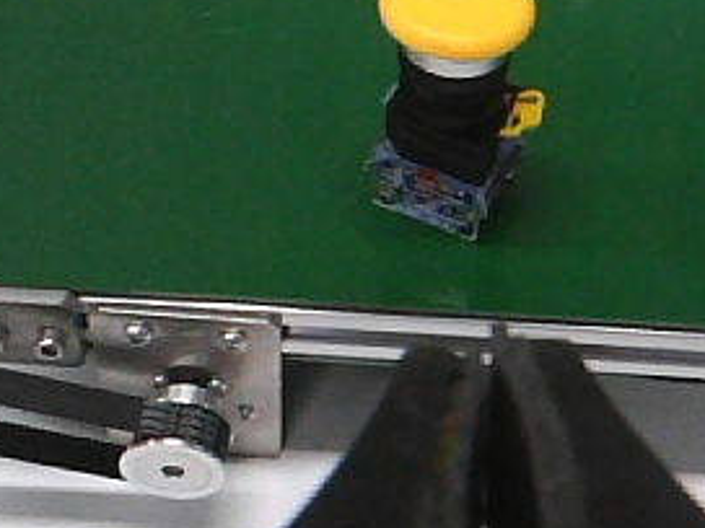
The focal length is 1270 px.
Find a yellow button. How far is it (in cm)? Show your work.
Pixel: (454, 6)
Edges: (379, 5), (532, 5)
Apparent span = 532 - 379 = 153 px
True span ≈ 3.7 cm
Depth = focal length * true span / apparent span = 1270 * 3.7 / 153 = 30.7 cm
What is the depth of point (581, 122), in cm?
38.3
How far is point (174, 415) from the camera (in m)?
0.329
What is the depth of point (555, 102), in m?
0.389
